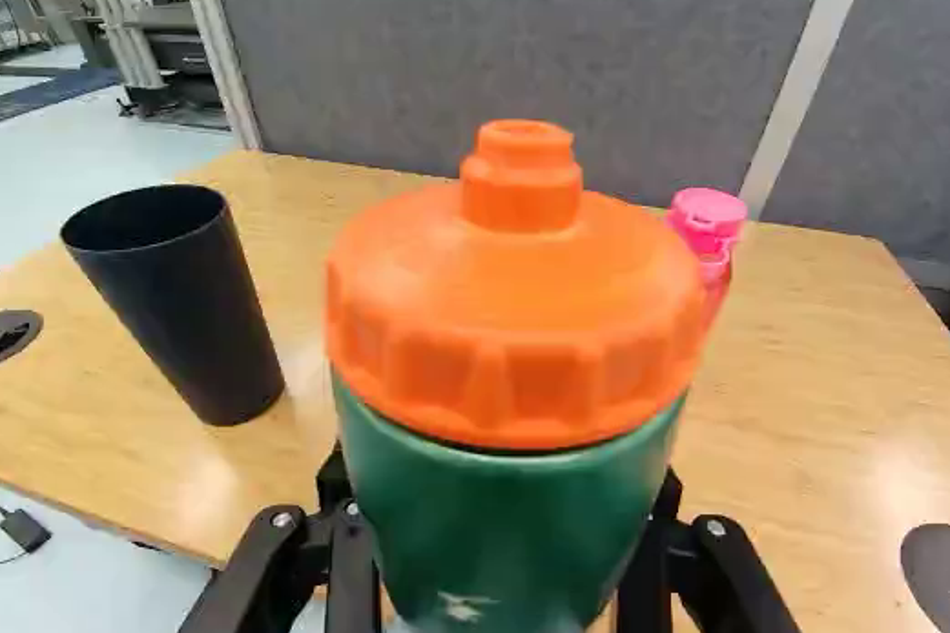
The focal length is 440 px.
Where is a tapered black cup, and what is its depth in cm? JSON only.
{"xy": [159, 249], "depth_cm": 24.3}
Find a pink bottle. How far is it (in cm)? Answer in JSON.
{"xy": [706, 216], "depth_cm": 28.4}
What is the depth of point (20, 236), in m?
1.895
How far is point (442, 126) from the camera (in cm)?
70.3
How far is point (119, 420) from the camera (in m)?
0.355
